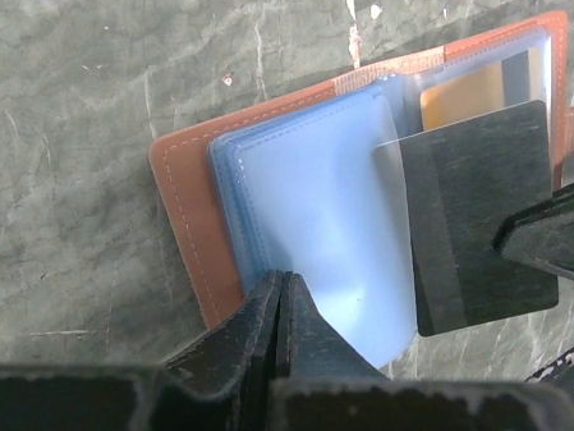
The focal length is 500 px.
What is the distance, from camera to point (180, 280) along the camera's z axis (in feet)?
0.482

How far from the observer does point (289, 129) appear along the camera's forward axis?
0.139 metres

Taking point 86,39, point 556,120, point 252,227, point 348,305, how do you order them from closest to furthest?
1. point 86,39
2. point 252,227
3. point 348,305
4. point 556,120

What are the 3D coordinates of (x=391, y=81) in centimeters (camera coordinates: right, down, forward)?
(3.3, -4.2, 15.6)

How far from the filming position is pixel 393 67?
160mm

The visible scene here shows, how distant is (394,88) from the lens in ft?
0.514

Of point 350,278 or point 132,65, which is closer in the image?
point 132,65

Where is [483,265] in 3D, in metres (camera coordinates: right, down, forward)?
(0.070, 0.018, 0.175)

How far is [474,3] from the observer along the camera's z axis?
17.5 centimetres

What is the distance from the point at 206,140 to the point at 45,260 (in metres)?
0.051

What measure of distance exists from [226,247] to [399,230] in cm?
5.9

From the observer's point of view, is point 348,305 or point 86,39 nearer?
point 86,39

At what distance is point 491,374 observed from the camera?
0.243 metres

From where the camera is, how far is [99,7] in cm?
11.8

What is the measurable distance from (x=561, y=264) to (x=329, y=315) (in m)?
0.081

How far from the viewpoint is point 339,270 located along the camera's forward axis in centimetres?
15.9

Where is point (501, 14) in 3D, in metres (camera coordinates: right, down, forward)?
(0.080, -0.075, 0.183)

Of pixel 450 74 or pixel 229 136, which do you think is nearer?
pixel 229 136

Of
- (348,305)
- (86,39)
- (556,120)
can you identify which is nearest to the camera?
(86,39)

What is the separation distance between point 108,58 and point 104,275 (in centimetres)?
5.6

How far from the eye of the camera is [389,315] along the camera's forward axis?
0.568 feet

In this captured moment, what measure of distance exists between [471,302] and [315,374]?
12.3 centimetres

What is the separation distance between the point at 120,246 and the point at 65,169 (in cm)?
2.5
